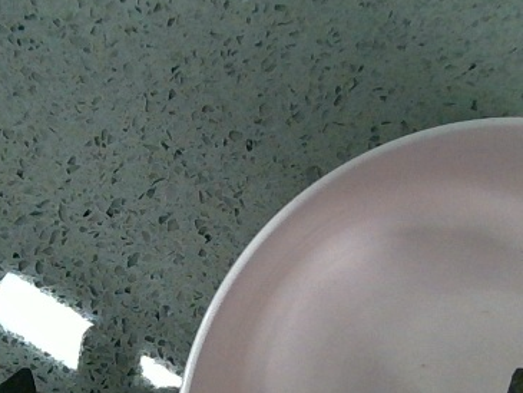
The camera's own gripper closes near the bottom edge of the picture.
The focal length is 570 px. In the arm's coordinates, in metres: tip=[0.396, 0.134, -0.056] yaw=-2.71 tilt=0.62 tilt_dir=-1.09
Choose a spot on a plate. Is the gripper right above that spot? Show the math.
Plate: at (476, 250)
Where the gripper would land: (251, 366)
Offset right in the picture ≈ 0.054 m
Offset up in the picture ≈ 0.028 m
Picture right, in the arm's axes = (cos(yaw), sin(yaw)) = (cos(-2.71), sin(-2.71)) = (-0.908, -0.418)
Picture up, in the arm's axes = (-sin(yaw), cos(yaw)) = (0.418, -0.908)
Move = offset right × picture right + offset up × picture up = 0.054 × (-0.908, -0.418) + 0.028 × (0.418, -0.908) = (-0.037, -0.048) m
Goal = tip + move = (0.396, 0.134) + (-0.037, -0.048) = (0.359, 0.086) m
Length of the move = √((-0.037)² + (-0.048)²) = 0.061 m
Lined up (within 0.02 m)? 0.061 ≥ 0.02, so no
